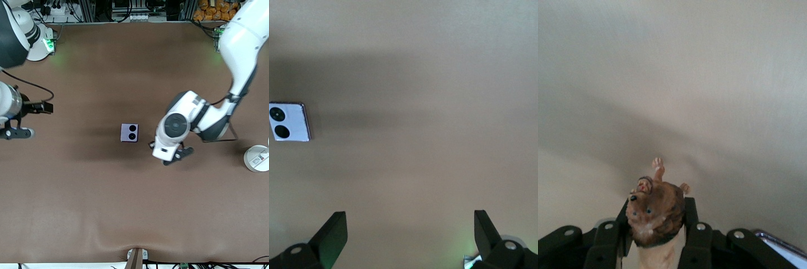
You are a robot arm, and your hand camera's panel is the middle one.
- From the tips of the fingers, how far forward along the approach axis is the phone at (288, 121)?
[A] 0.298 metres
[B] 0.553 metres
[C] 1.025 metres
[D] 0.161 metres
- [A]
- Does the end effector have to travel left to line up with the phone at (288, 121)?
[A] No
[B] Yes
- [B]
